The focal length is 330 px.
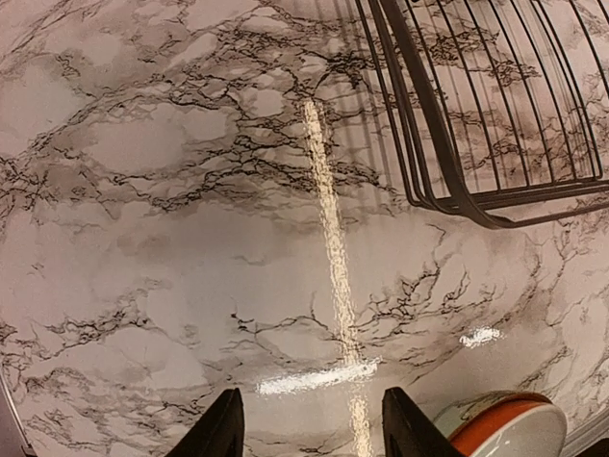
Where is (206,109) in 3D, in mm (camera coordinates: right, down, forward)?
(-68, -83, 210)

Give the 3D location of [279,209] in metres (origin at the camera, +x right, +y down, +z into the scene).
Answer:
(-0.016, -0.013, 0.212)

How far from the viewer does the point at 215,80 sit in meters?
0.21

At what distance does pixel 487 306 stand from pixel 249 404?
0.19 m

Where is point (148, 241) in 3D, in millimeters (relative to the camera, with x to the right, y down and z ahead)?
(-107, 8, 206)

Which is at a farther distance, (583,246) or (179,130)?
(583,246)

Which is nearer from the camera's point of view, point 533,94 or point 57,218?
point 57,218

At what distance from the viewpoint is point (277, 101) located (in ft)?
0.70

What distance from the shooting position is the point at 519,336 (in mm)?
223

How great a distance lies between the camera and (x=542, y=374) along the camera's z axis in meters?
0.22

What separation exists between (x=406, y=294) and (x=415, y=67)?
0.513 feet

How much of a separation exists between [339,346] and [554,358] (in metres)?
0.21

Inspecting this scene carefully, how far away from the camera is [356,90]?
0.710ft

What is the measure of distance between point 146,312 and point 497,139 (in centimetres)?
29.7

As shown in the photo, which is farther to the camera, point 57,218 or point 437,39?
point 437,39

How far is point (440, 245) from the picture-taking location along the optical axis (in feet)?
0.72

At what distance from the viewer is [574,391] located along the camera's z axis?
22.8 centimetres

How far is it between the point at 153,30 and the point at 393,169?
0.22m

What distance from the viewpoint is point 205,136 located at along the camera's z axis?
20.9 cm

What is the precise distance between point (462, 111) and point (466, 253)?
0.11 meters

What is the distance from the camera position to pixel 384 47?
0.716ft
